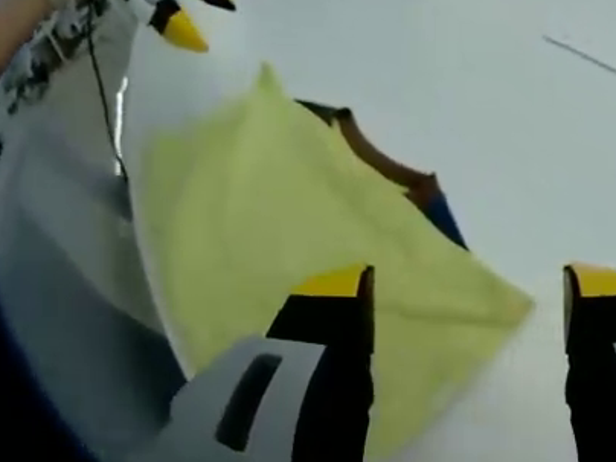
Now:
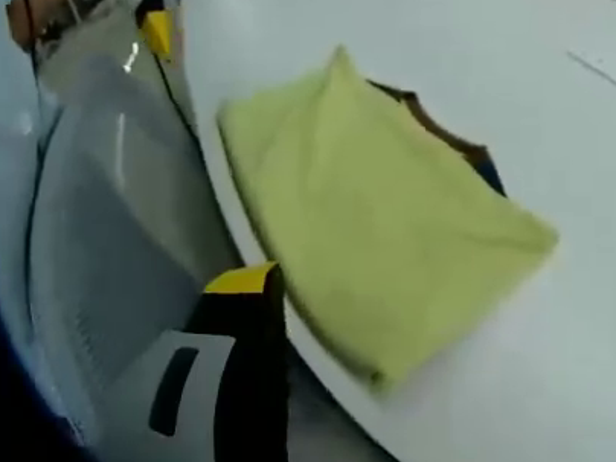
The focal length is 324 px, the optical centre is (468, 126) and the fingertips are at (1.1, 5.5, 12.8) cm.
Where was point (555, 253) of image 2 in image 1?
[531, 323]
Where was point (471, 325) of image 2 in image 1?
[412, 432]
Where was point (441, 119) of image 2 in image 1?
[380, 143]
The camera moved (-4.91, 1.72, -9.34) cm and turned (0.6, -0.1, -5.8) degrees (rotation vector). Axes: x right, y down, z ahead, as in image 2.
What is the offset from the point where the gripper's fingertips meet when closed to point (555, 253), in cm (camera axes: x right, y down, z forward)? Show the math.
Same point in image 1: (531, 323)
Lens distortion: too large to triangulate
Depth ≈ 26.6 cm
Right of the camera ≈ 7.8 cm
Down from the camera ≈ 11.4 cm
From the fingertips = (right, down, depth) - fingertips = (7.8, 11.4, 26.6) - (1.1, 5.5, 12.8) = (6.7, 5.9, 13.8) cm
Is that point where the fingertips would close? no
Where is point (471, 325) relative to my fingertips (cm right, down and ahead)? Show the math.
Same point in image 1: (412, 432)
Lens distortion: too large to triangulate
Depth ≈ 20.9 cm
Right of the camera ≈ 0.3 cm
Down from the camera ≈ 14.8 cm
From the fingertips = (right, down, depth) - fingertips = (0.3, 14.8, 20.9) - (1.1, 5.5, 12.8) = (-0.8, 9.3, 8.1) cm
Is that point where the fingertips would close? no
